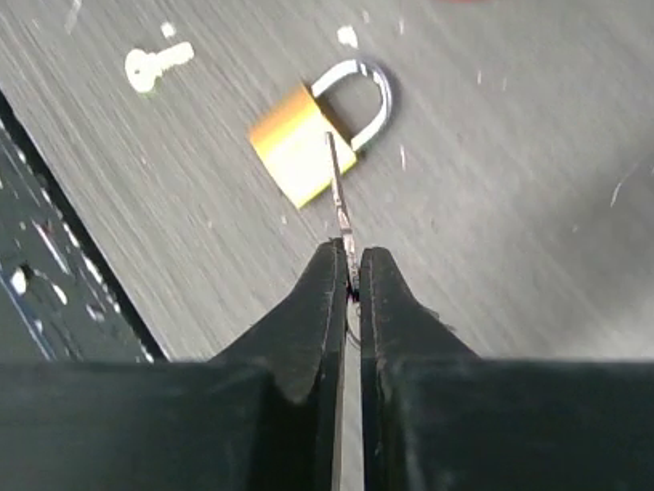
The true width of the brass padlock is 45 millimetres.
The real-world length of the brass padlock comes to approximately 72 millimetres.
The distance separating the brass padlock @ [287, 137] and the key @ [145, 64] is roughly 108 millimetres.
